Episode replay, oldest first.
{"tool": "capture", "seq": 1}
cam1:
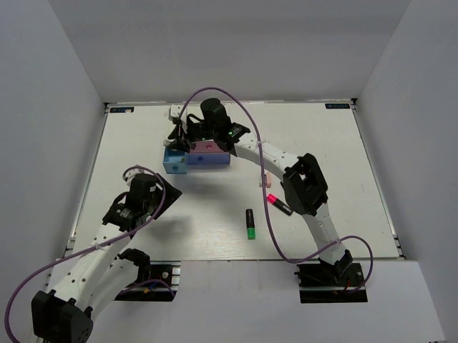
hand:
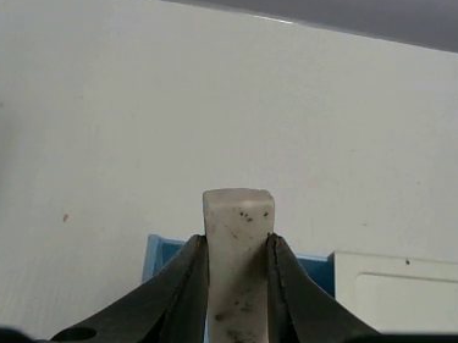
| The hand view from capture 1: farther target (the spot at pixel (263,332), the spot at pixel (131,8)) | The spot at pixel (131,8) |
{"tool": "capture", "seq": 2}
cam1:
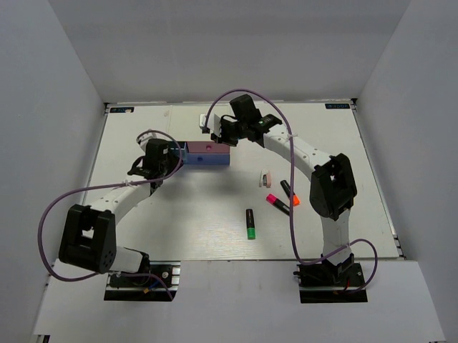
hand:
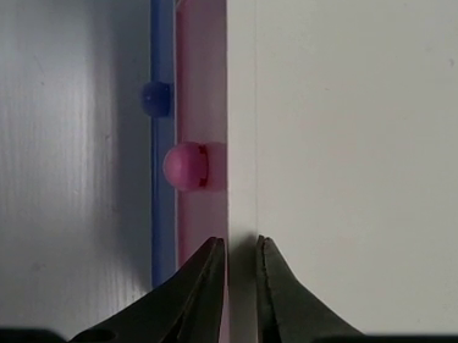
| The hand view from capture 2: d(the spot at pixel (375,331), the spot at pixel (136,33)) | 8.7 inches |
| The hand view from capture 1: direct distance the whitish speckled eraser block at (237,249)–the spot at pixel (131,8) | 16.1 inches |
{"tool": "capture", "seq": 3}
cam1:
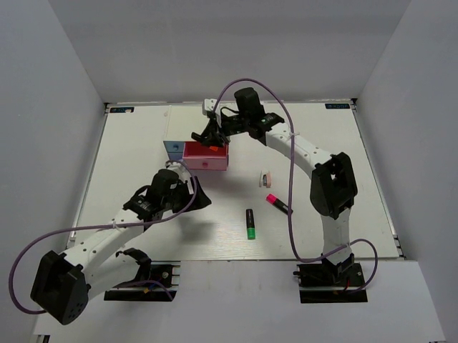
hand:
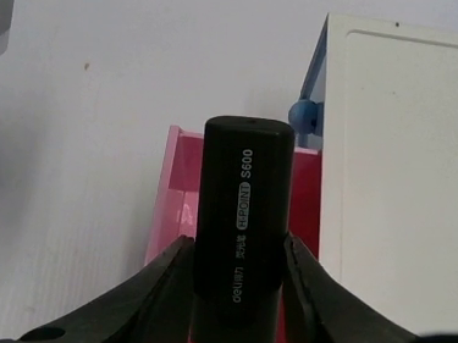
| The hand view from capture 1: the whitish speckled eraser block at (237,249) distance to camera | 5.8 inches |
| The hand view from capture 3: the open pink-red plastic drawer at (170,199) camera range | 8.9 inches |
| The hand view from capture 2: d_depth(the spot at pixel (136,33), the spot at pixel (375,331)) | 5.1 inches |
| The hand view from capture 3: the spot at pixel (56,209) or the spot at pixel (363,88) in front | The spot at pixel (363,88) |
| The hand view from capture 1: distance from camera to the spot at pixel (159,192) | 15.8 inches |
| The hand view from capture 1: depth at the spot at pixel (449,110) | 19.3 inches |
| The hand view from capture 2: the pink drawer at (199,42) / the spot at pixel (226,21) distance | 1.3 inches |
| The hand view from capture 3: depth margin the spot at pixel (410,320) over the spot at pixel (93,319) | 4.1 inches |
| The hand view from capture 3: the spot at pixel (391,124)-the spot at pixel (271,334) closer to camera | The spot at pixel (271,334) |
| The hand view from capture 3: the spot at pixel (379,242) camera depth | 7.9 inches |
